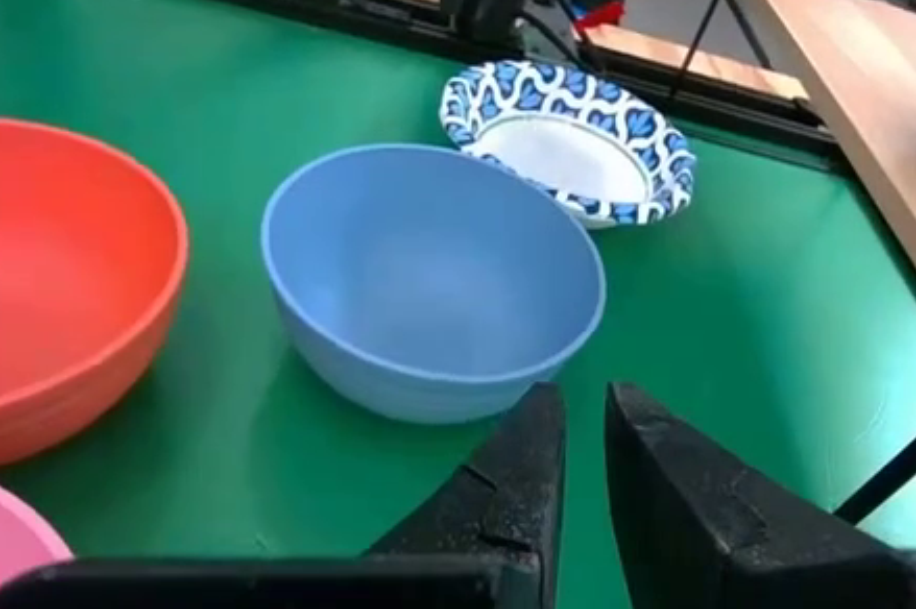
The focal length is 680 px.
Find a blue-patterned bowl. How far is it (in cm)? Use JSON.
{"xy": [539, 117], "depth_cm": 52.6}
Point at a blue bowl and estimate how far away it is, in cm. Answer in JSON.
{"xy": [437, 274], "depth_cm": 36.3}
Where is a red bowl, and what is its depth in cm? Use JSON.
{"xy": [28, 234], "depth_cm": 28.8}
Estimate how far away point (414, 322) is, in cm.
34.5
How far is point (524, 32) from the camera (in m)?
0.605
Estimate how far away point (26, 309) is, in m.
0.285
